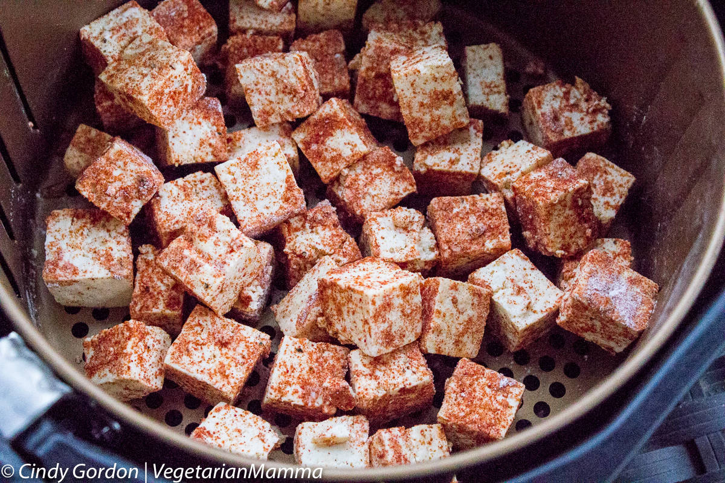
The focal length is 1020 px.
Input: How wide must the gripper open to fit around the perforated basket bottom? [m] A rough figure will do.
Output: Roughly 0.18 m.
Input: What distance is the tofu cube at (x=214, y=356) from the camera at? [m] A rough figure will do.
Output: Roughly 0.30 m.
